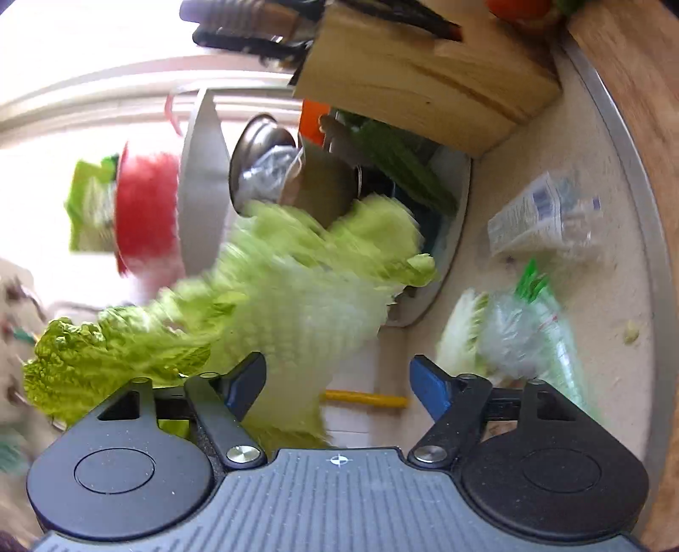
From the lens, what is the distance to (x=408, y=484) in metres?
0.05

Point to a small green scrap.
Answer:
(631, 332)

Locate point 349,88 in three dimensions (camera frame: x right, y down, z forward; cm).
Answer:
(1.0, -16.8, 23.2)

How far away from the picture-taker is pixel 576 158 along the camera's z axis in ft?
0.54

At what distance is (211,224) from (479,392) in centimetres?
48.1

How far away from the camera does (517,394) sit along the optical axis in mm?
78

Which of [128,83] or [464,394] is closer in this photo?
[464,394]

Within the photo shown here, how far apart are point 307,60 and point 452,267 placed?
10.71 inches

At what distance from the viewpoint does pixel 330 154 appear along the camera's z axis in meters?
0.40

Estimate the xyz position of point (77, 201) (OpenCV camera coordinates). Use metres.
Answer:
(-0.321, -0.105, 0.283)

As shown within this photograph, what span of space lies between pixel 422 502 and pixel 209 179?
1.534ft

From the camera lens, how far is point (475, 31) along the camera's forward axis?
173 mm

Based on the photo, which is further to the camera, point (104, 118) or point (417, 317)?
point (104, 118)

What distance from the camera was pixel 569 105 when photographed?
163mm

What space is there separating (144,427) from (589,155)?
262 millimetres

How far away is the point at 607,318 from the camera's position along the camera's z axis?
0.439 feet

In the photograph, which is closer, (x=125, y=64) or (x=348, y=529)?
(x=348, y=529)

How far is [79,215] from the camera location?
0.29 meters
